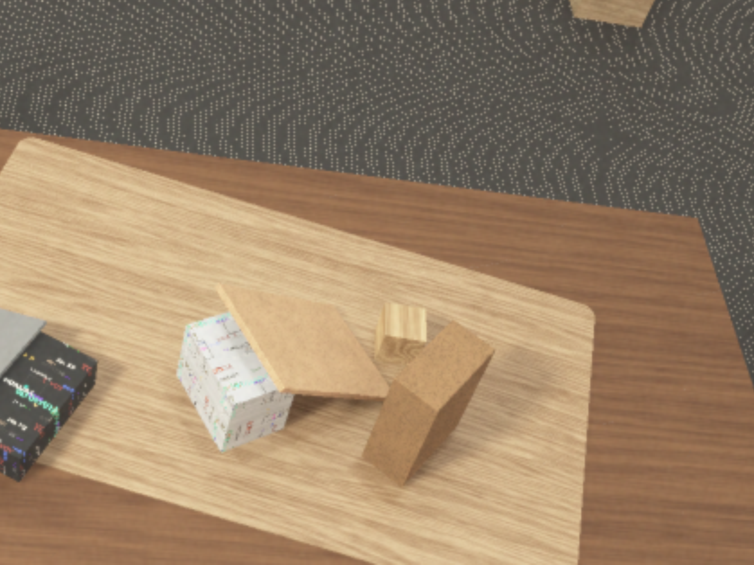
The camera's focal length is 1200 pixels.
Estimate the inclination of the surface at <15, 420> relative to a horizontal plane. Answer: 0°
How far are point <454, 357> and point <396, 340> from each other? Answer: 11.3 cm
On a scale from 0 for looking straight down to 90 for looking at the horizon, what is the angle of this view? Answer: 43°
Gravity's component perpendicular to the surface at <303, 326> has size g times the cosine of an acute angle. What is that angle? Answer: 33°
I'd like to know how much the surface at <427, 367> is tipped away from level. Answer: 0°
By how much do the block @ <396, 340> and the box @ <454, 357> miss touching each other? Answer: 3.4 cm
